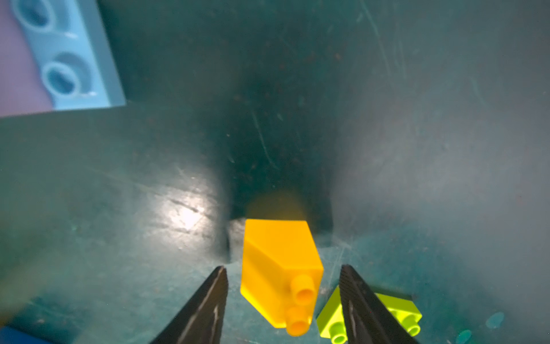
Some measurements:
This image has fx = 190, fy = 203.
With the gripper opened to 0.95 in, will the yellow brick fit between the fingers? Reply YES or NO. NO
How far is the yellow brick from me, looking through this camera? Answer in a sentence. The depth of the yellow brick is 3.2 in.
